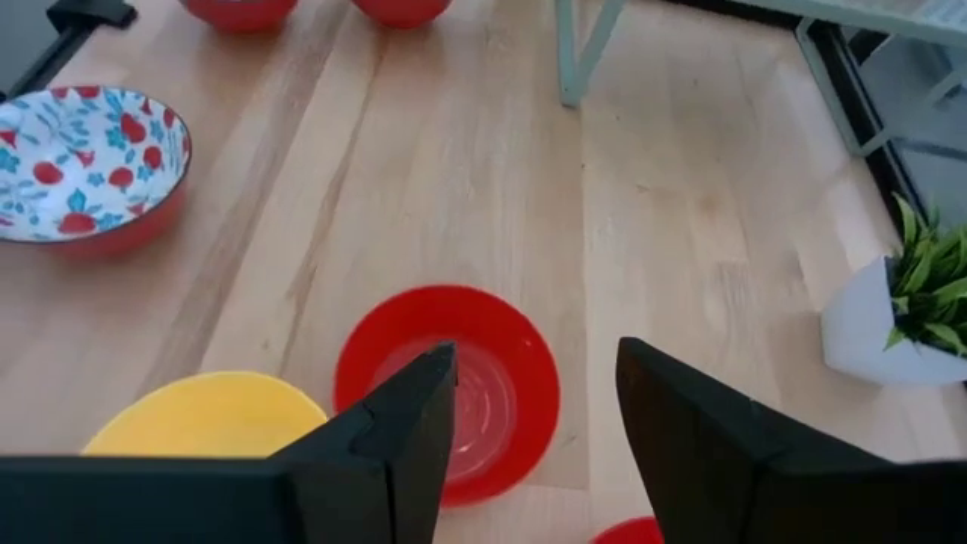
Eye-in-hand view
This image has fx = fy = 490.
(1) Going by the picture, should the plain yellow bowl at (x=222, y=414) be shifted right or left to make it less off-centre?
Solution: Right
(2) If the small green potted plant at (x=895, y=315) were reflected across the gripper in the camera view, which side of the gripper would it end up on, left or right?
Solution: Left
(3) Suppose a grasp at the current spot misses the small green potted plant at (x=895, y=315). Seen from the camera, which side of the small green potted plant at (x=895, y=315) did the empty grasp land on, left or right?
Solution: Left
